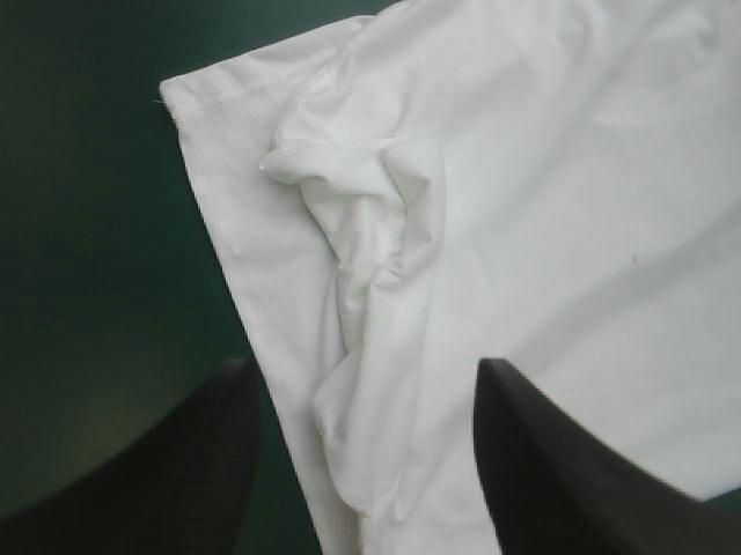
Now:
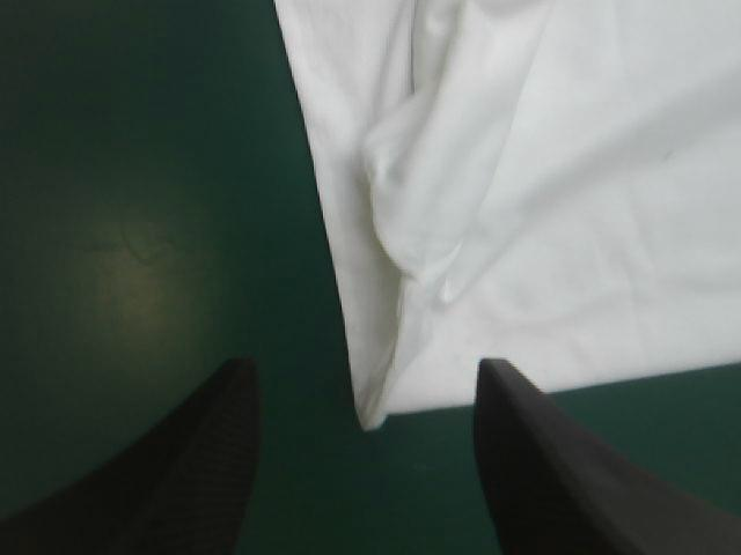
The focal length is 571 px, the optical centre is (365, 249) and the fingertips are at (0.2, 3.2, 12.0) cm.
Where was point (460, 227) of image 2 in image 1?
[396, 462]
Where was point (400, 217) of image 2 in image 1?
[348, 469]
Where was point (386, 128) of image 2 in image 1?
[328, 387]
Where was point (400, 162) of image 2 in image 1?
[341, 422]
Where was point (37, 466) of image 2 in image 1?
out of view
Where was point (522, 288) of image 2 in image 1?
[459, 494]
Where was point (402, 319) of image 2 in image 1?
[363, 551]
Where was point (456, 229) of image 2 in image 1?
[394, 465]
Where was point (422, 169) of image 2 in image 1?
[358, 426]
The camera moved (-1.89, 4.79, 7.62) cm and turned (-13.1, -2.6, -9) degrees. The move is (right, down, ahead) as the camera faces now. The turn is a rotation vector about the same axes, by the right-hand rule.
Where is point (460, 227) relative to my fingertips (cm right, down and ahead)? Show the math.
Match in image 1: (396, 462)
Lens distortion: small
Without the rotation = (396, 462) rotated by (13.1, 2.6, 9) degrees = (398, 328)
Shift in y = 328 - 227 = 101 px
Pixels from centre = 328 - 249 = 79 px
Depth = (focal length * move down - pixels from centre * move ahead) / shift = (571 * 4.79 - 79 * 7.62) / 101 = (2735.09 - 601.98) / 101 = 2133.11 / 101 = 21.1 cm
Right of the camera = (x - centre x) * depth / focal length = (460 - 365) * 21.1 / 571 = 3.5 cm
Down from the camera = (y - centre y) * depth / focal length = (227 - 249) * 21.1 / 571 = -0.8 cm
From the fingertips = (right, down, depth) - fingertips = (3.5, -0.8, 21.1) - (0.2, 3.2, 12.0) = (3.3, -4.0, 9.1) cm
Would closing now pinch that exact spot? no
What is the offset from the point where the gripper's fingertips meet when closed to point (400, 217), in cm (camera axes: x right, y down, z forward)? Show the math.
Match in image 1: (348, 469)
Lens distortion: small
Without the rotation = (348, 469) rotated by (13.1, 2.6, 9) degrees = (352, 326)
Shift in y = 326 - 217 = 109 px
Pixels from centre = 326 - 249 = 77 px
Depth = (focal length * move down - pixels from centre * move ahead) / shift = (571 * 4.79 - 77 * 7.62) / 109 = (2735.09 - 586.74) / 109 = 2148.35 / 109 = 19.7 cm
Right of the camera = (x - centre x) * depth / focal length = (400 - 365) * 19.7 / 571 = 1.2 cm
Down from the camera = (y - centre y) * depth / focal length = (217 - 249) * 19.7 / 571 = -1.1 cm
From the fingertips = (right, down, depth) - fingertips = (1.2, -1.1, 19.7) - (0.2, 3.2, 12.0) = (1.0, -4.3, 7.7) cm
Would closing now pinch that exact spot? no
